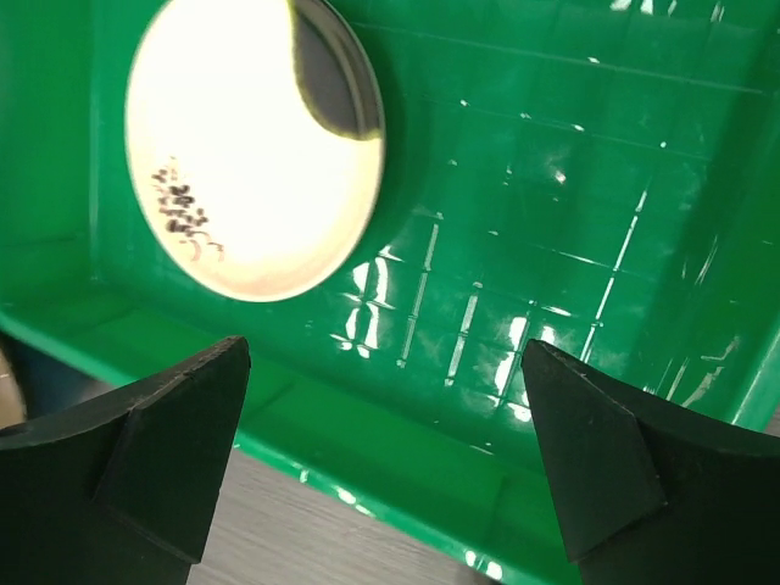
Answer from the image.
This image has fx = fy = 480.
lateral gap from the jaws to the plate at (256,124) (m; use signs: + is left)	0.065
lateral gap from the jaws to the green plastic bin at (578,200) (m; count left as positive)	-0.081
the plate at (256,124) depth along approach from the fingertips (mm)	134
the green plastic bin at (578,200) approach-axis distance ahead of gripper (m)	0.077
